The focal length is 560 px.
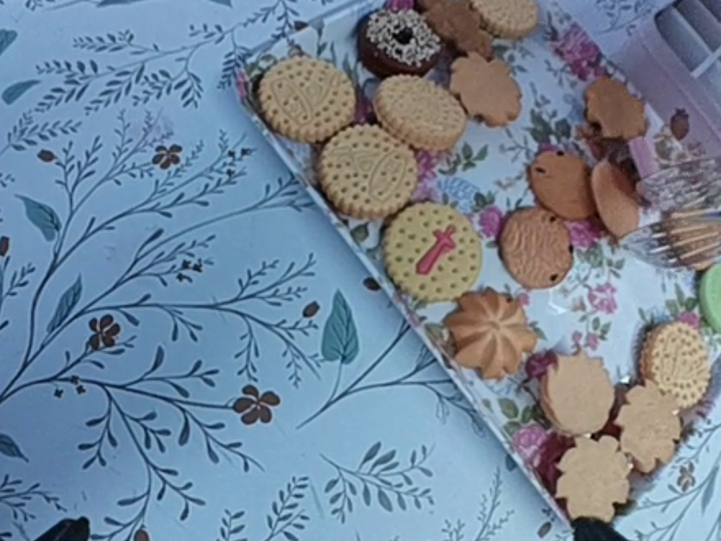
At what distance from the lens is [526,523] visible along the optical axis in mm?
242

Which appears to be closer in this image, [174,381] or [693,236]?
[174,381]

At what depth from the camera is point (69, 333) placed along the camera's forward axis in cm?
22.6

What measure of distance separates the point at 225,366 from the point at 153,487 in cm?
6.3

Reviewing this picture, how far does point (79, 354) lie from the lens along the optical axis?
0.225 m

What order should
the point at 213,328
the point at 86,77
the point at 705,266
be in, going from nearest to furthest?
1. the point at 213,328
2. the point at 86,77
3. the point at 705,266

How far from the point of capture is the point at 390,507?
0.765ft

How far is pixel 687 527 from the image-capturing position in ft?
0.842

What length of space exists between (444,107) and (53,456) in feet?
0.819

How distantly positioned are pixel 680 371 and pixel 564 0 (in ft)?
0.835

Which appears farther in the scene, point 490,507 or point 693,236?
point 693,236

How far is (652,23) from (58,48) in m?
0.340

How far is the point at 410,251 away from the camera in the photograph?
0.257 metres

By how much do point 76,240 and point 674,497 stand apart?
1.112 ft

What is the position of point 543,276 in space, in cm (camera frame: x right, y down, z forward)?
(9.0, 0.3, 26.7)

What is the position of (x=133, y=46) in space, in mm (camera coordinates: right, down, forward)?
(-122, -123, 270)

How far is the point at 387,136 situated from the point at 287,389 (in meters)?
0.128

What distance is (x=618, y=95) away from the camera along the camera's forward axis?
0.995 ft

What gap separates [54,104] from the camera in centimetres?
25.3

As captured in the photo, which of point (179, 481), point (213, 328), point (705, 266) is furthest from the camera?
point (705, 266)

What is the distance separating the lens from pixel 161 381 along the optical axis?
0.752 feet

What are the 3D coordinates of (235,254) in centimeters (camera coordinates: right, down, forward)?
(-5.7, -0.7, 25.1)
